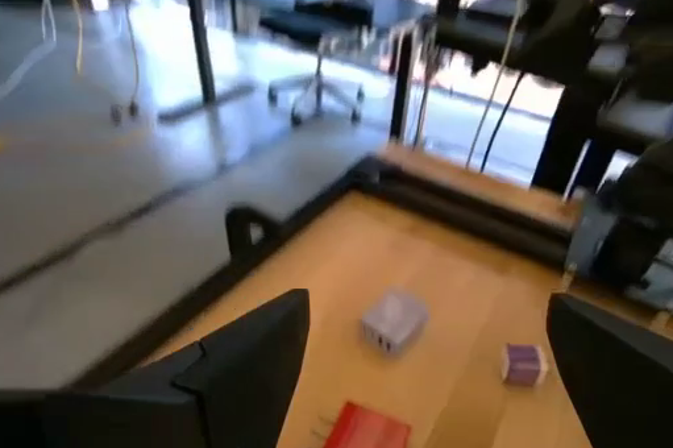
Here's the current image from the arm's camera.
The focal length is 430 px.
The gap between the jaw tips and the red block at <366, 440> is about 240mm.
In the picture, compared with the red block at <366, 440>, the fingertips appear higher.
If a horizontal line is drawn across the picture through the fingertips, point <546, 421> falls below it.
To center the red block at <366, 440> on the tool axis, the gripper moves 26mm left and 191mm down.
